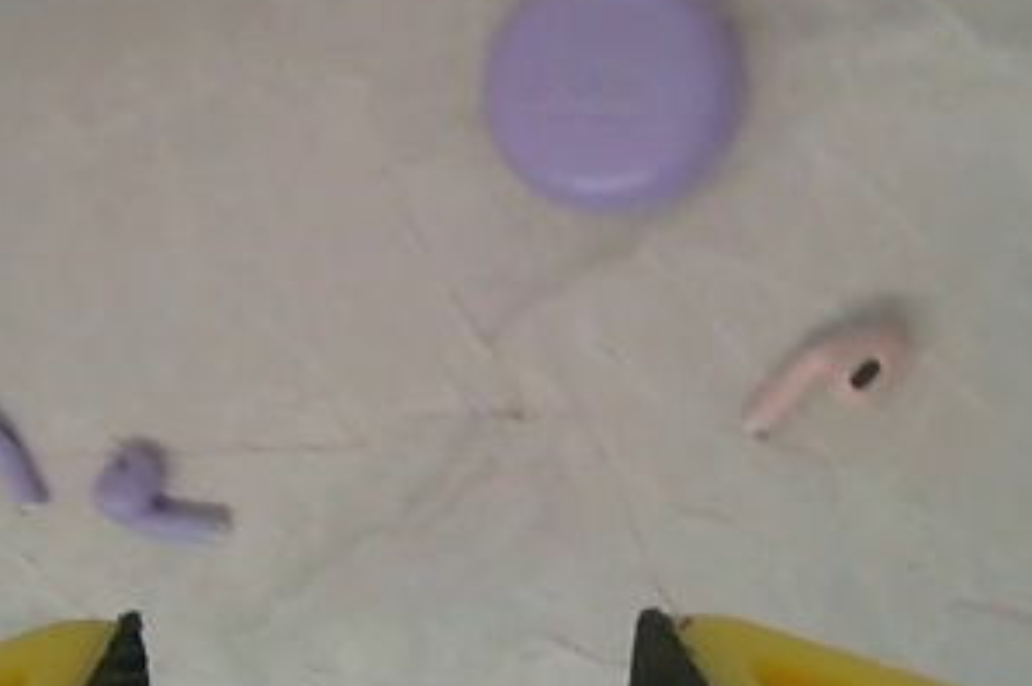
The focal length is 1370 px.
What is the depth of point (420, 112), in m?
0.296
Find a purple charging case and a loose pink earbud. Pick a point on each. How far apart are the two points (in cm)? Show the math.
Purple charging case: at (614, 81), depth ≈ 25.7 cm
Loose pink earbud: at (829, 372), depth ≈ 25.8 cm
Gap in the image plane ≈ 6.9 cm
Depth gap = 25.8 - 25.7 = 0.1 cm
Total distance = sqrt(gap in the image plane^2 + depth gap^2) = sqrt(6.9^2 + 0.1^2) = 6.9 cm
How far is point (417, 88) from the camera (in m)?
0.297
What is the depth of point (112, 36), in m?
0.331
